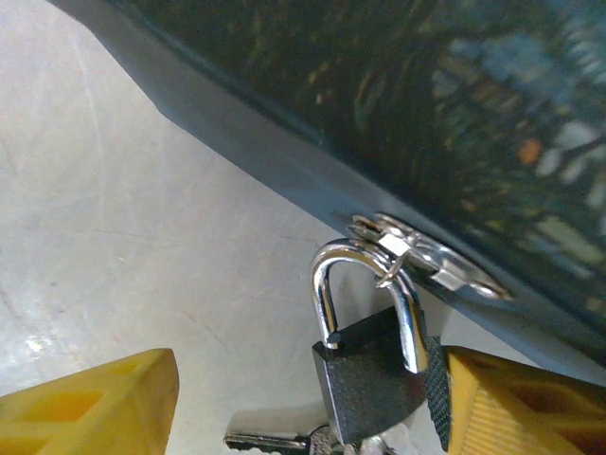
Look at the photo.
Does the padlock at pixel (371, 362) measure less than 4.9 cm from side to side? yep
